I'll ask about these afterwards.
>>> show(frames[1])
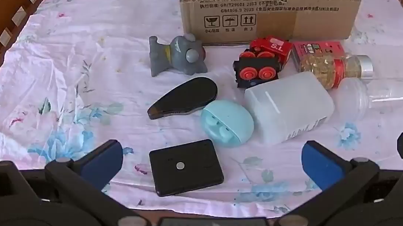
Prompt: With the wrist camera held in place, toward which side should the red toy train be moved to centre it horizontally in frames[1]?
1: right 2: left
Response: 2

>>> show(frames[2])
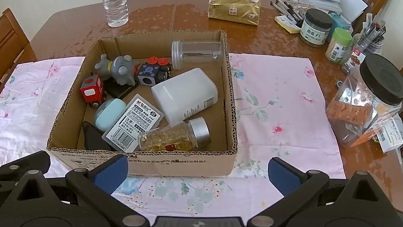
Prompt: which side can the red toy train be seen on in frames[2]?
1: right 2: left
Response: 2

